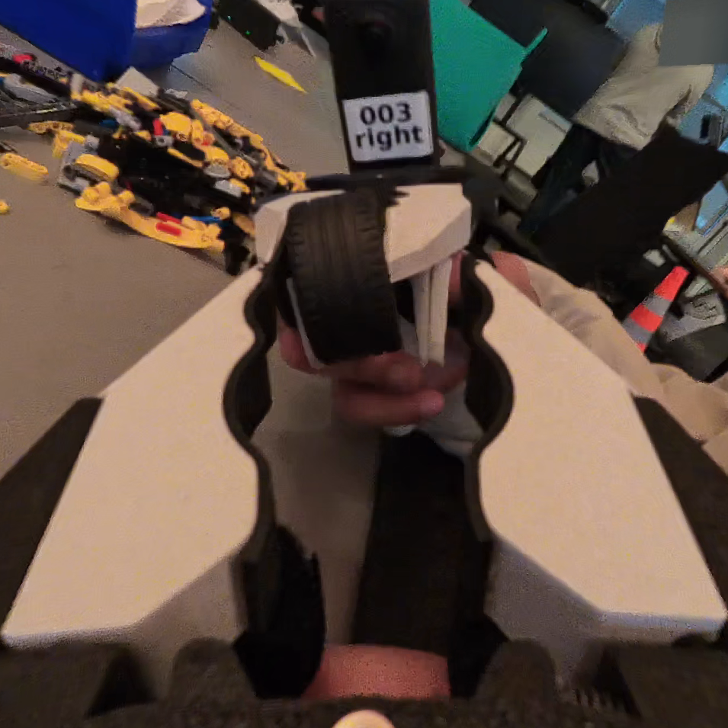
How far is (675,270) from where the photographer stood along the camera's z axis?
78.14 inches

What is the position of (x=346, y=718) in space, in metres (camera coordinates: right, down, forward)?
(-0.001, 0.030, 0.054)

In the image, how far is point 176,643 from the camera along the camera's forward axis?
0.220 feet

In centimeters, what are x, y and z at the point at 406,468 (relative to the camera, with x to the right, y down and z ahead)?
(2.3, 5.1, 31.2)

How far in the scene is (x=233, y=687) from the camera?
0.059 metres

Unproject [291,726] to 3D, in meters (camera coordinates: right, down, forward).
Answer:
(-0.006, 0.030, 0.054)

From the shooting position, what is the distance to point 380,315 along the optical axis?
0.477 feet

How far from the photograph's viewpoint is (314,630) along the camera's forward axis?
0.751 feet

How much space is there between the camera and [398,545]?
0.874ft

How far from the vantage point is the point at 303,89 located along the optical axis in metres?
0.954

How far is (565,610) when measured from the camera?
0.218 feet

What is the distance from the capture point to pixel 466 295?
0.130 meters
